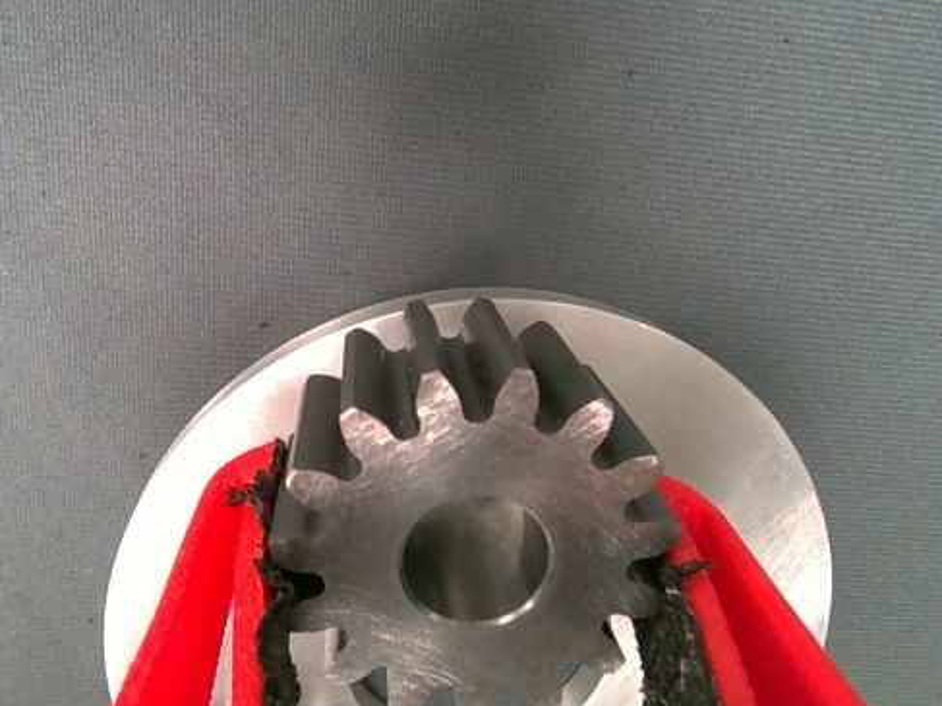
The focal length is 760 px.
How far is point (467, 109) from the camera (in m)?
0.120
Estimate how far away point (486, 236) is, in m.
0.126
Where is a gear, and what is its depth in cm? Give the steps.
Position in the image: (472, 507)
Opposite edges: (309, 630), (614, 401)
Apparent size = √((614 − 309)² + (630 − 401)²) = 381 px
Real size ≈ 3.9 cm
Distance from the camera = focal length × real size ÷ apparent size = 760 × 3.9 ÷ 381 = 7.8 cm
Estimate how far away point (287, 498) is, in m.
0.080
